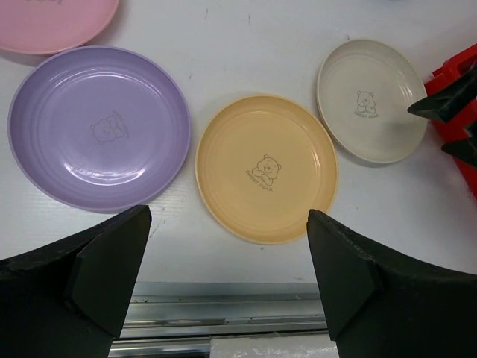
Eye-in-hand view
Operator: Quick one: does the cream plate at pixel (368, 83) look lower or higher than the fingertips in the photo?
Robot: Higher.
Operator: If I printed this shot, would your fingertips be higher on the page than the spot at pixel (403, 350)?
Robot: Yep.
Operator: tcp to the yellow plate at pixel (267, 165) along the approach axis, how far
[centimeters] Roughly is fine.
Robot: 19
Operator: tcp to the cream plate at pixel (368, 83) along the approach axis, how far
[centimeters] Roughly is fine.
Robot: 34
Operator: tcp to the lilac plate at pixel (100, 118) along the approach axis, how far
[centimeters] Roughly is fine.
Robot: 20
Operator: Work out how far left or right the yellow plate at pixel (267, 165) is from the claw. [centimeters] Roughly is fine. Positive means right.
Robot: 4
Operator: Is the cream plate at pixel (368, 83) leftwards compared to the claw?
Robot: Nope.
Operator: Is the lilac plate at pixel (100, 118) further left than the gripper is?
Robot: Yep.
